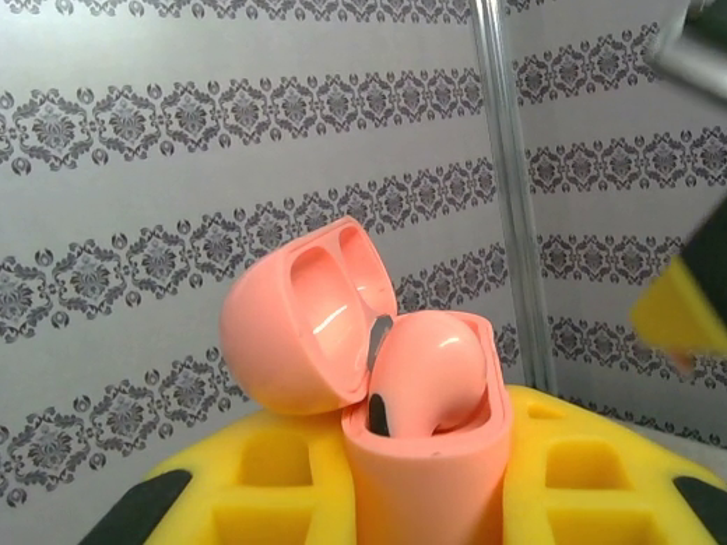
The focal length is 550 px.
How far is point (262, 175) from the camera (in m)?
0.606
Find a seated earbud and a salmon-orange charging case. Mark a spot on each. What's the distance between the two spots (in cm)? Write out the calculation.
Seated earbud: pixel (428, 376), depth ≈ 6.6 cm
Salmon-orange charging case: pixel (301, 313), depth ≈ 6.1 cm
Gap across the image ≈ 1.7 cm
Depth gap = 6.6 - 6.1 = 0.5 cm
Distance = sqrt(gap across the image^2 + depth gap^2) = sqrt(1.7^2 + 0.5^2) = 1.8 cm
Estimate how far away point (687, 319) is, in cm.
18.0
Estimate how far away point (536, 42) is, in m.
0.790
